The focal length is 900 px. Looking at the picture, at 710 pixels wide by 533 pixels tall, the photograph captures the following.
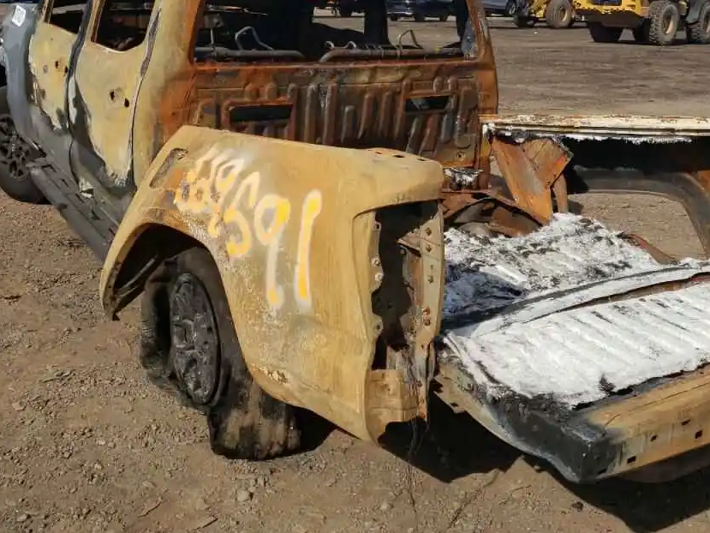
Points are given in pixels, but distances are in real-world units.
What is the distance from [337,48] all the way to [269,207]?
176cm

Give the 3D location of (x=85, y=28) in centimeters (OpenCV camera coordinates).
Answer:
(-131, -116, 441)

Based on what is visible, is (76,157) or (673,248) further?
(673,248)

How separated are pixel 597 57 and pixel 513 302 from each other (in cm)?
1799

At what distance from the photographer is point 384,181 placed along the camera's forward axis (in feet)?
7.97

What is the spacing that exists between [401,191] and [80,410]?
1.99m

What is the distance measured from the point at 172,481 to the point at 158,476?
0.22 ft

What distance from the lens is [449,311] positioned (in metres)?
3.23

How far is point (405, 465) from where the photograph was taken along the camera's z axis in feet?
11.1

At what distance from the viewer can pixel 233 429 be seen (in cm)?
330

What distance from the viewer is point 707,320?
308 centimetres

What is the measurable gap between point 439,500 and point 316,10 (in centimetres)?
309

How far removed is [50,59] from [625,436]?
12.6 ft

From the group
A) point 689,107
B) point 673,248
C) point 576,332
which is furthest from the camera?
point 689,107

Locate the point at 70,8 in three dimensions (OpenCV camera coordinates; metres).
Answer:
(-1.62, -1.48, 5.19)

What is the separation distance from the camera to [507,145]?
4.64 metres

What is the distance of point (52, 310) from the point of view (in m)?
4.74

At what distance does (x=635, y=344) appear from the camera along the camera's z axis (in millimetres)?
2883

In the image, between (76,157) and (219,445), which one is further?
(76,157)

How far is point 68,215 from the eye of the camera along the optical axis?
15.7ft

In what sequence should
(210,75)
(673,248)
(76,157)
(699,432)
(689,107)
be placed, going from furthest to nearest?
(689,107), (673,248), (76,157), (210,75), (699,432)

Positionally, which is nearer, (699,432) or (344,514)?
(699,432)

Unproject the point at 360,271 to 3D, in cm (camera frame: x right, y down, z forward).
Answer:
(2, 1, 247)
